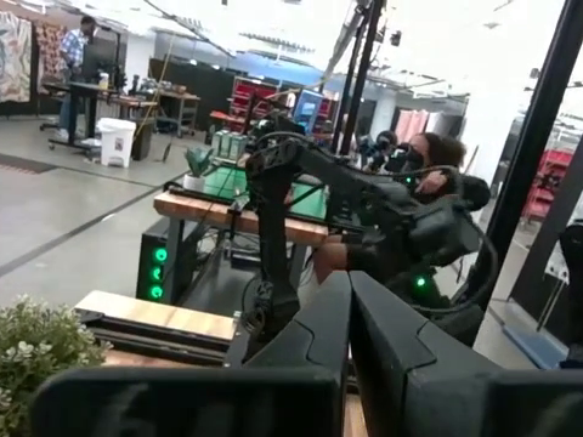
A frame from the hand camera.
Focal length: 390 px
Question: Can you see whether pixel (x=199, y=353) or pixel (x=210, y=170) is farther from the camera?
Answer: pixel (x=210, y=170)

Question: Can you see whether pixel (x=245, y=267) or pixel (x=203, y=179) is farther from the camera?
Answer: pixel (x=245, y=267)

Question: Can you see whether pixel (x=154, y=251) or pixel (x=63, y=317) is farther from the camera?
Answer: pixel (x=154, y=251)

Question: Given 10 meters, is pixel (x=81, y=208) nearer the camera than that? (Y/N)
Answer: Y

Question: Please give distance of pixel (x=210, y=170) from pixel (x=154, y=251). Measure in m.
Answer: 0.53

